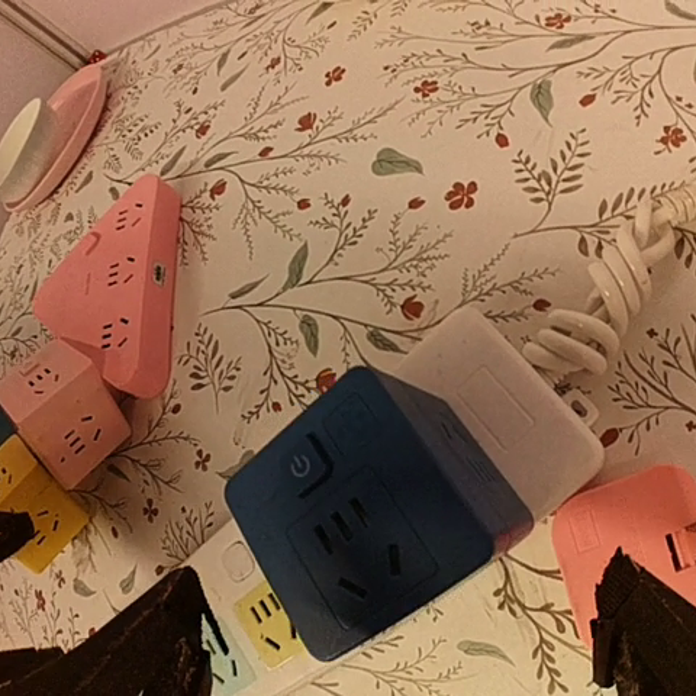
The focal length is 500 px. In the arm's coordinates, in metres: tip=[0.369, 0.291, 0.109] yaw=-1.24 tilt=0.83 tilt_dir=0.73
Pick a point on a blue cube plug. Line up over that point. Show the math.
Blue cube plug: pixel (373, 506)
Where the gripper would land: (422, 589)
Error right in the picture ≈ -0.012 m
Error up in the picture ≈ 0.020 m
Picture right, in the arm's axes = (cos(yaw), sin(yaw)) = (cos(-1.24), sin(-1.24)) = (0.325, -0.946)
Picture up, in the arm's axes = (-sin(yaw), cos(yaw)) = (0.946, 0.325)
Move = error right * picture right + error up * picture up = -0.012 * (0.325, -0.946) + 0.020 * (0.946, 0.325) = (0.015, 0.018) m
New position = tip + move = (0.369, 0.291) + (0.015, 0.018) = (0.384, 0.309) m
Length of the move = sqrt(0.015^2 + 0.018^2) = 0.023 m
Lined up before the move (within 0.02 m)? 0.023 >= 0.02, so no
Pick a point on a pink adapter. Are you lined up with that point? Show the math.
Pink adapter: pixel (650, 514)
Where the gripper would land: (422, 589)
Error right in the picture ≈ 0.056 m
Error up in the picture ≈ 0.010 m
Picture right, in the arm's axes = (cos(yaw), sin(yaw)) = (cos(-1.24), sin(-1.24)) = (0.325, -0.946)
Picture up, in the arm's axes = (-sin(yaw), cos(yaw)) = (0.946, 0.325)
Move = error right * picture right + error up * picture up = 0.056 * (0.325, -0.946) + 0.010 * (0.946, 0.325) = (0.028, -0.050) m
New position = tip + move = (0.369, 0.291) + (0.028, -0.050) = (0.397, 0.241) m
Length of the move = sqrt(0.028^2 + (-0.050)^2) = 0.057 m
Lined up (within 0.02 m)? 0.057 >= 0.02, so no
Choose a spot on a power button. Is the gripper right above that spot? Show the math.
Power button: pixel (309, 467)
Where the gripper would land: (422, 589)
Error right in the picture ≈ -0.029 m
Error up in the picture ≈ 0.030 m
Picture right, in the arm's axes = (cos(yaw), sin(yaw)) = (cos(-1.24), sin(-1.24)) = (0.325, -0.946)
Picture up, in the arm's axes = (-sin(yaw), cos(yaw)) = (0.946, 0.325)
Move = error right * picture right + error up * picture up = -0.029 * (0.325, -0.946) + 0.030 * (0.946, 0.325) = (0.019, 0.037) m
New position = tip + move = (0.369, 0.291) + (0.019, 0.037) = (0.388, 0.328) m
Length of the move = sqrt(0.019^2 + 0.037^2) = 0.042 m
Lined up (within 0.02 m)? 0.042 >= 0.02, so no
